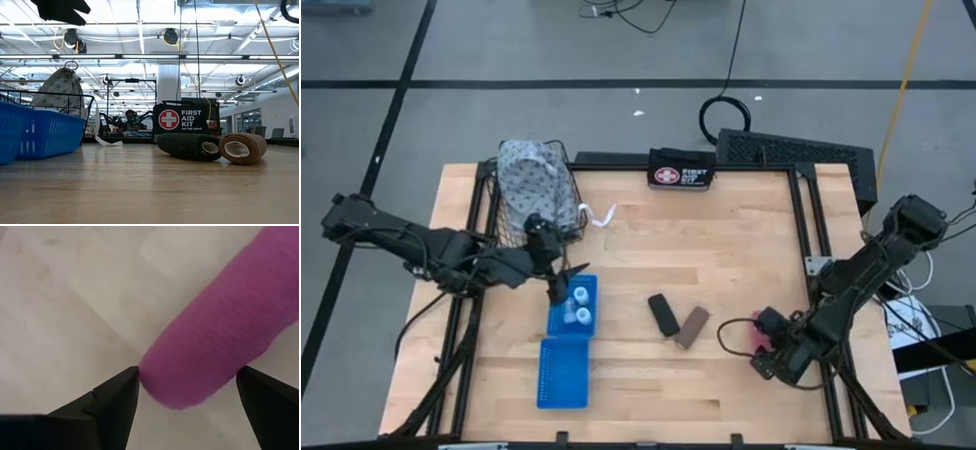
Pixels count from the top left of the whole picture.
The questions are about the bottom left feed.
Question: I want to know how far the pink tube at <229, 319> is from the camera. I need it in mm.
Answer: 85mm

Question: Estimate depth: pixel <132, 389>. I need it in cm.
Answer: 9.3cm

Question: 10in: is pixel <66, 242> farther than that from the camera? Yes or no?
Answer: no

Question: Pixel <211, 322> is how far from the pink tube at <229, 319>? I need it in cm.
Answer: 0.8cm

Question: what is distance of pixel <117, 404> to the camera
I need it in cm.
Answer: 7.4cm

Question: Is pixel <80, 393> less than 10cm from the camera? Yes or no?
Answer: no

